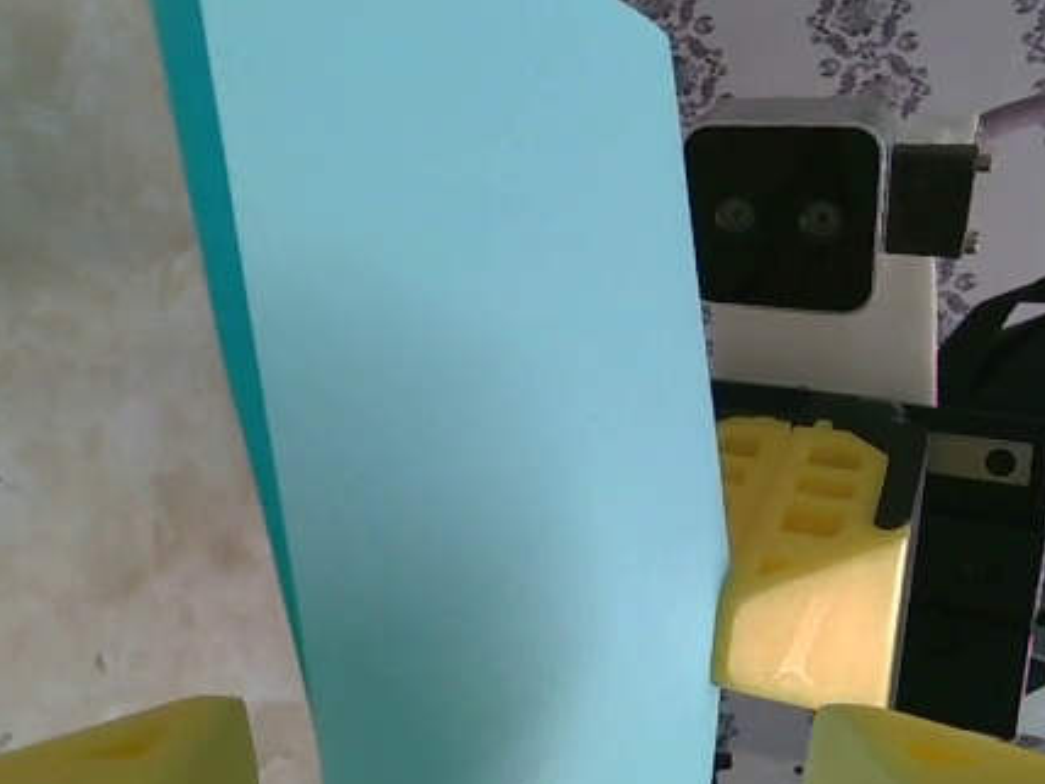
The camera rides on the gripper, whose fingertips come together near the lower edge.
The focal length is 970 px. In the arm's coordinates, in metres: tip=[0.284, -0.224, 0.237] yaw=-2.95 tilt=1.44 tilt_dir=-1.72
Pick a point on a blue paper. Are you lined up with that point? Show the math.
Blue paper: pixel (450, 130)
Where the gripper would land, going straight down: (501, 751)
Offset right in the picture ≈ -0.044 m
Offset up in the picture ≈ 0.039 m
Picture right, in the arm's axes = (cos(yaw), sin(yaw)) = (cos(-2.95), sin(-2.95)) = (-0.982, -0.190)
Picture up, in the arm's axes = (-sin(yaw), cos(yaw)) = (0.190, -0.982)
Move = offset right · picture right + offset up · picture up = -0.044 · (-0.982, -0.190) + 0.039 · (0.190, -0.982) = (0.051, -0.030) m
Target = tip + move = (0.284, -0.224) + (0.051, -0.030) = (0.335, -0.254) m
Distance to move = √(0.051² + (-0.030)²) = 0.059 m
Lined up (within 0.02 m)? 0.059 ≥ 0.02, so no
